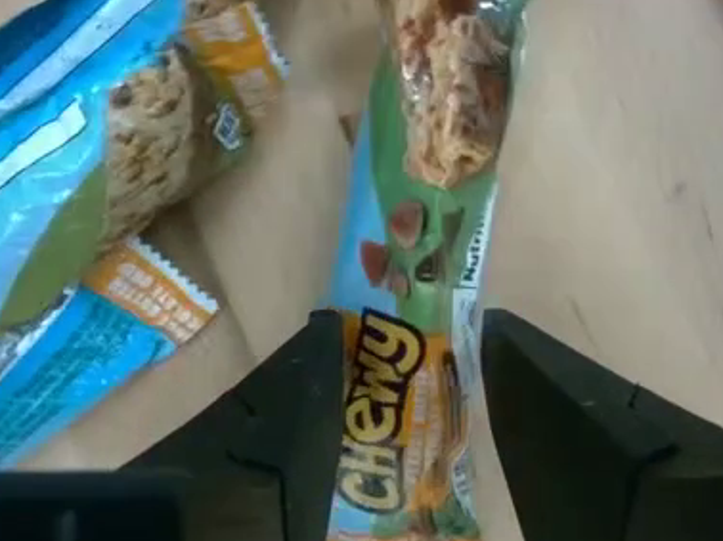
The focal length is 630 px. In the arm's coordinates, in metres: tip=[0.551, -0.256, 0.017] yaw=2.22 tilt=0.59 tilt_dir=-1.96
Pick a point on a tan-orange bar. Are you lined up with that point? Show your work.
Tan-orange bar: at (425, 241)
Spot straight below the gripper: (425, 341)
Error right in the picture ≈ 0.003 m
Error up in the picture ≈ 0.016 m
Picture right, in the arm's axes = (cos(yaw), sin(yaw)) = (cos(2.22), sin(2.22)) = (-0.605, 0.797)
Picture up, in the arm's axes = (-sin(yaw), cos(yaw)) = (-0.797, -0.605)
Move = error right * picture right + error up * picture up = 0.003 * (-0.605, 0.797) + 0.016 * (-0.797, -0.605) = (-0.015, -0.007) m
New position = tip + move = (0.551, -0.256) + (-0.015, -0.007) = (0.536, -0.263) m
Distance to move = sqrt((-0.015)^2 + (-0.007)^2) = 0.017 m
Lined up (within 0.02 m)? 0.017 < 0.02, so yes
